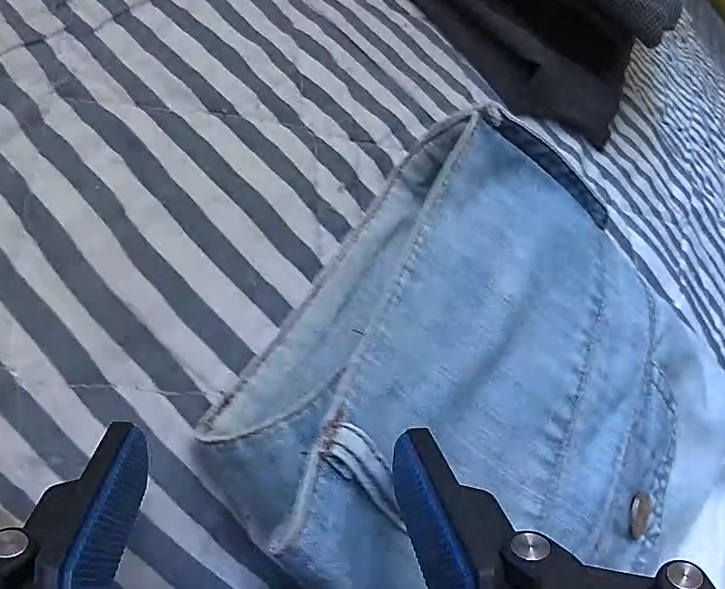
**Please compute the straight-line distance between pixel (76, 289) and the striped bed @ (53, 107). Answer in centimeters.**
6.8

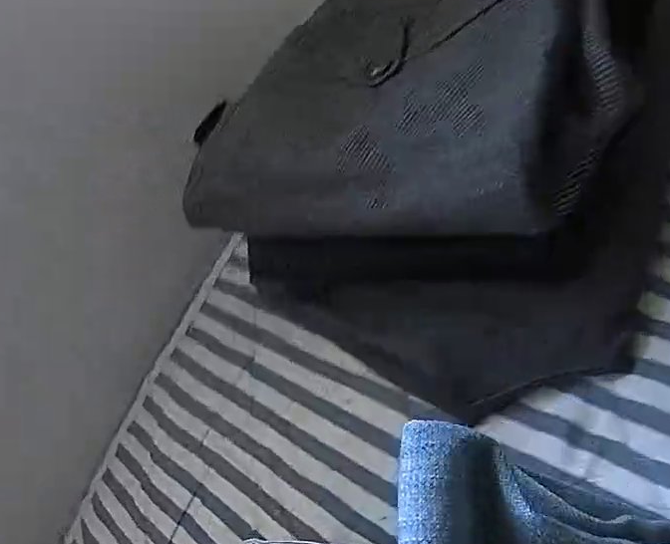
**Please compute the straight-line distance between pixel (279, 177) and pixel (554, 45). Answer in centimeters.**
16.2

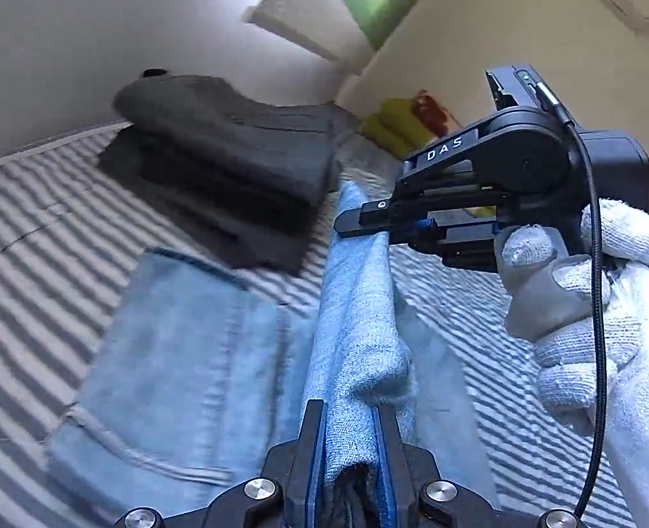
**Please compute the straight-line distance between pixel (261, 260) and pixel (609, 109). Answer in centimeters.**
211.0

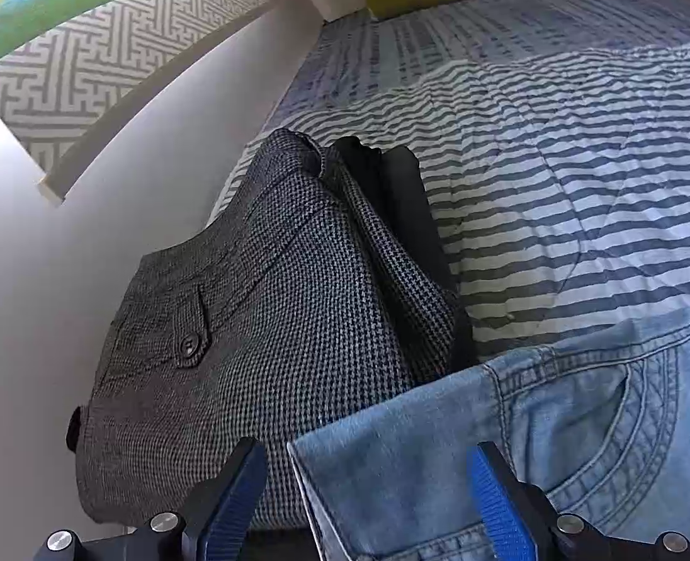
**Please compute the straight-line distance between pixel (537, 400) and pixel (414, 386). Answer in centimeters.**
5.6

